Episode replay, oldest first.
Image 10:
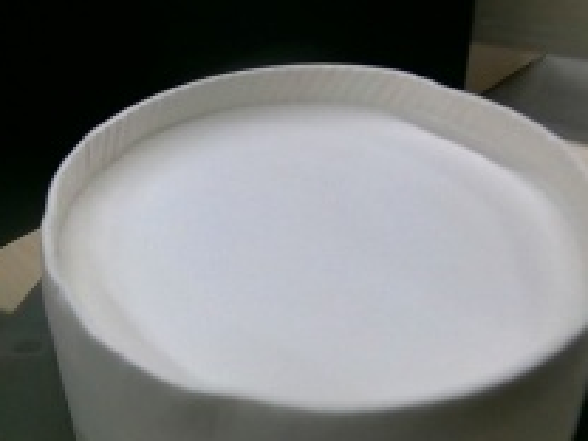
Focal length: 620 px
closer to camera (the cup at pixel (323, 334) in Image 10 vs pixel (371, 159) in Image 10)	the cup at pixel (323, 334) in Image 10
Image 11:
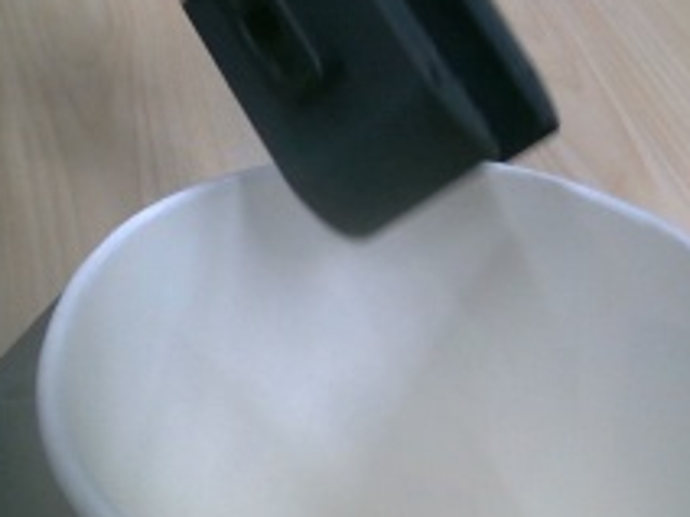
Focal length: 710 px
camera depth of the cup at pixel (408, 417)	10.1 cm
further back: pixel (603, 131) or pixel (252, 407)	pixel (603, 131)
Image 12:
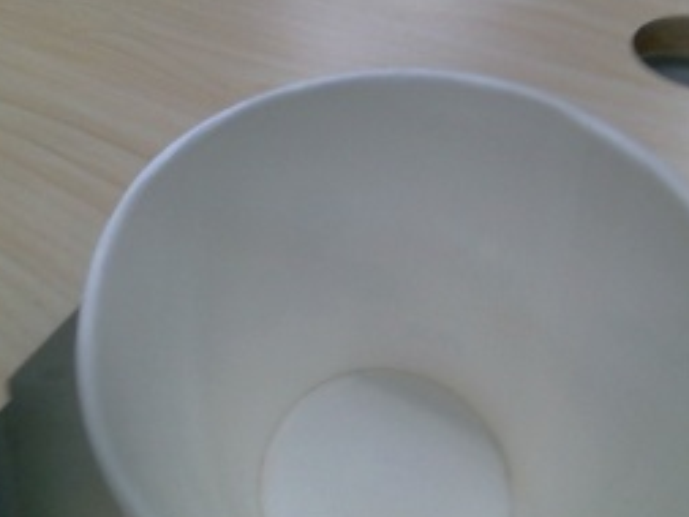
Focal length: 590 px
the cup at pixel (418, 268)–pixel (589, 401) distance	3.3 cm
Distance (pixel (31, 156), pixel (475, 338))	17.0 cm
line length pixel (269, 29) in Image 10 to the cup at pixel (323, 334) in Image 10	108.8 cm
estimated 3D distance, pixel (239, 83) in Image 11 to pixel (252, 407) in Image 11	4.3 cm
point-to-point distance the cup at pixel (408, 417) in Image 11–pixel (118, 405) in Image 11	4.3 cm
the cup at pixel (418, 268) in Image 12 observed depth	10.2 cm
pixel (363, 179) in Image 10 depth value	9.1 cm
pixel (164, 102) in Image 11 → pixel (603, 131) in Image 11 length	16.2 cm
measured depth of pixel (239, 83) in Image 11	9.1 cm
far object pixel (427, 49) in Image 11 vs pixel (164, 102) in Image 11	pixel (164, 102) in Image 11
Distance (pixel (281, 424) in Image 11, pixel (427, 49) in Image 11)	5.3 cm
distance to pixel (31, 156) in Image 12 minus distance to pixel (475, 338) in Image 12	9.4 cm
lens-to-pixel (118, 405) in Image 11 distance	7.6 cm
